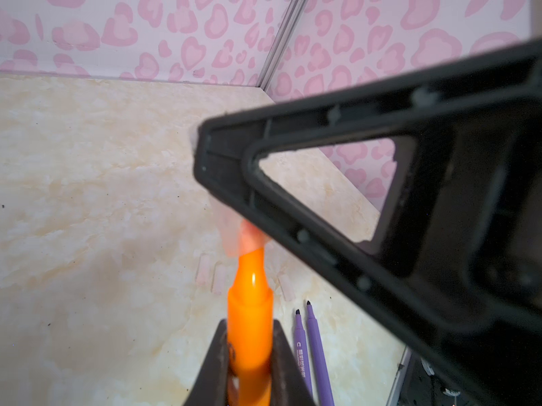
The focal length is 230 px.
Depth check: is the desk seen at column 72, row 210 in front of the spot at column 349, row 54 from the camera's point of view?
Yes.
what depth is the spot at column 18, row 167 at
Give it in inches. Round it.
Somewhere near 10 inches.
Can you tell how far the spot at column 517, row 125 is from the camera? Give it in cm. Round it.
Roughly 5 centimetres.
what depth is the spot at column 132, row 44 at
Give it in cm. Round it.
The camera is 46 centimetres from the spot at column 132, row 44.
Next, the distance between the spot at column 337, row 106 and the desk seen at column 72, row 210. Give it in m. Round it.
approx 0.34 metres
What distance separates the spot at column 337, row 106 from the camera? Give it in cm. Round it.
It's 5 centimetres away.
